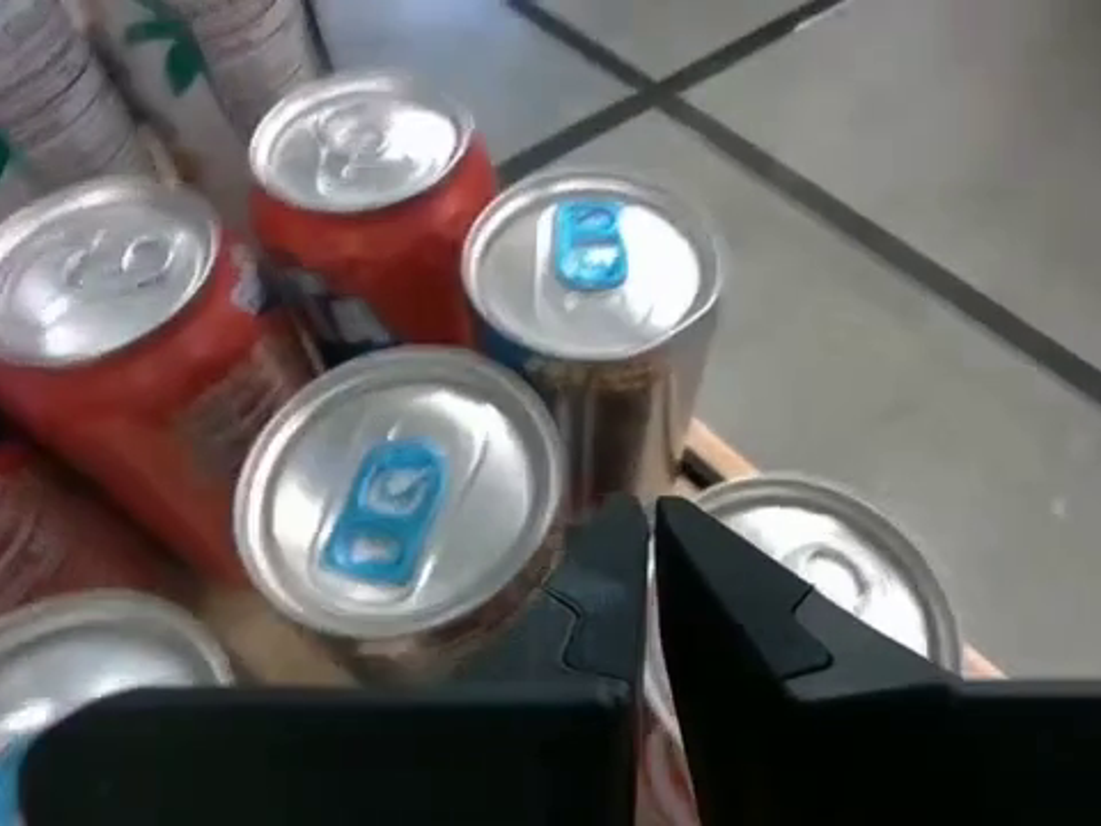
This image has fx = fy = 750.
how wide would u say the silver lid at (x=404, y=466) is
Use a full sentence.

The silver lid at (x=404, y=466) has a width of 2.1 inches.

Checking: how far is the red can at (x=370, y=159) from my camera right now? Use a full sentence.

The camera sees the red can at (x=370, y=159) at a depth of 7.2 inches.

